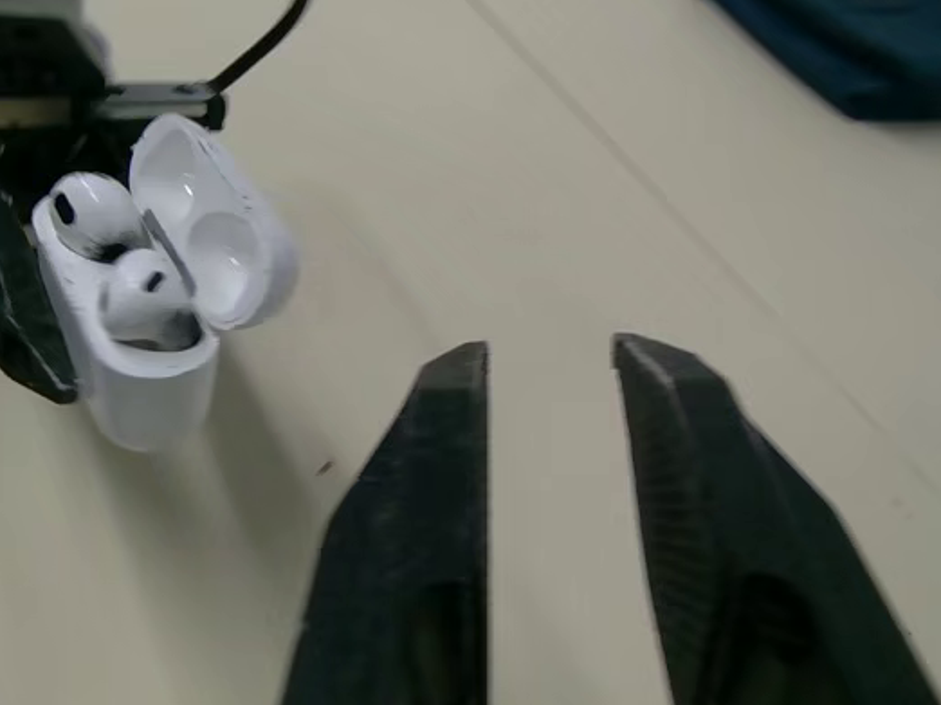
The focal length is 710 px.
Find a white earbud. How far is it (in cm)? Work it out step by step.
Location: (146, 311)
Endpoints: (149, 249), (149, 347)
Size in pixels = 347 − 249 = 98 px
Actual size ≈ 1.9 cm
Depth = focal length × actual size ÷ size in pixels = 710 × 1.9 ÷ 98 = 13.8 cm
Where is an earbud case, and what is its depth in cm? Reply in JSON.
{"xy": [219, 229], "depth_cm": 13.3}
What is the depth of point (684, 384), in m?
0.076
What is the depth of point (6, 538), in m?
0.209
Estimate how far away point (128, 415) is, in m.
0.135
